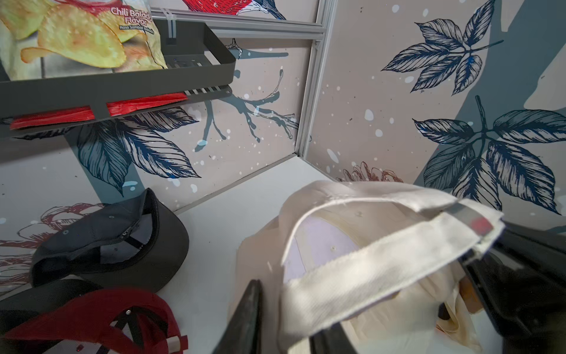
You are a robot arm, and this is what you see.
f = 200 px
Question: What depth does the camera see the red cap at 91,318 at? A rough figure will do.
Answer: ~0.24 metres

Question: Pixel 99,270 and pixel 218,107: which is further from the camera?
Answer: Pixel 218,107

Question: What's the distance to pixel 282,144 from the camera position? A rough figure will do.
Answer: ~0.83 metres

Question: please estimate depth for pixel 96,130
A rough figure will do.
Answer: ~0.39 metres

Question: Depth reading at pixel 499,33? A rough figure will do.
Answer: ~0.39 metres

